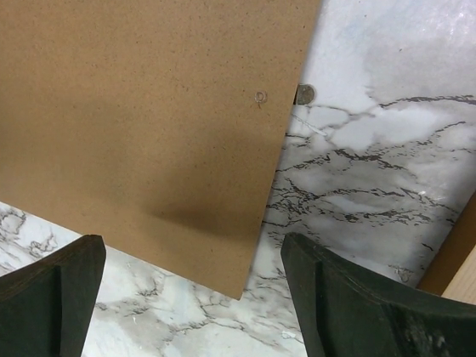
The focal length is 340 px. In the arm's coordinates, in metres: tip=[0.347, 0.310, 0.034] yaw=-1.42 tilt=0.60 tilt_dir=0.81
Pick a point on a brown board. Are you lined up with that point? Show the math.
Brown board: at (99, 111)
Where the gripper would land if it went straight down: (208, 224)
Error right in the picture ≈ -0.055 m
Error up in the picture ≈ 0.052 m
Picture right, in the arm's axes = (cos(yaw), sin(yaw)) = (cos(-1.42), sin(-1.42)) = (0.150, -0.989)
Picture up, in the arm's axes = (-sin(yaw), cos(yaw)) = (0.989, 0.150)
Move = error right * picture right + error up * picture up = -0.055 * (0.150, -0.989) + 0.052 * (0.989, 0.150) = (0.043, 0.062) m
Goal = tip + move = (0.347, 0.310) + (0.043, 0.062) = (0.390, 0.372) m
Length of the move = sqrt(0.043^2 + 0.062^2) = 0.075 m
Lined up (within 0.02 m)? 0.075 >= 0.02, so no
